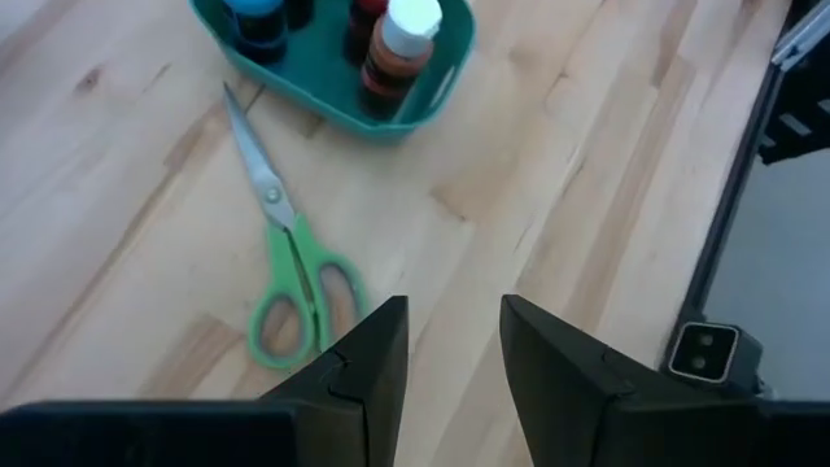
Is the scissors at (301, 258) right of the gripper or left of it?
Left.

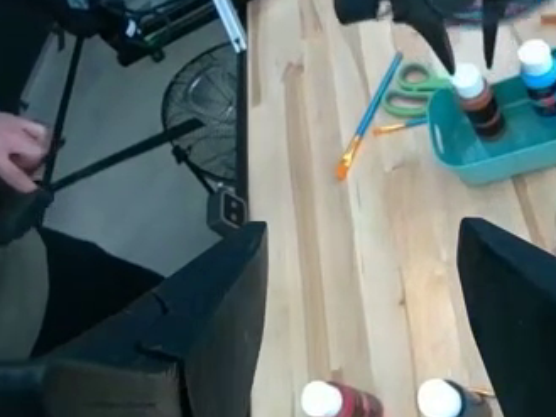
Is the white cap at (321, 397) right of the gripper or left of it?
Left.

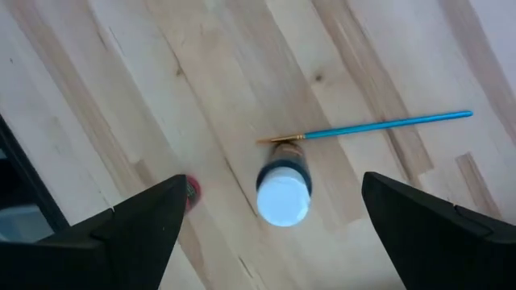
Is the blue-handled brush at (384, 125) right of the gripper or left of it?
Right.

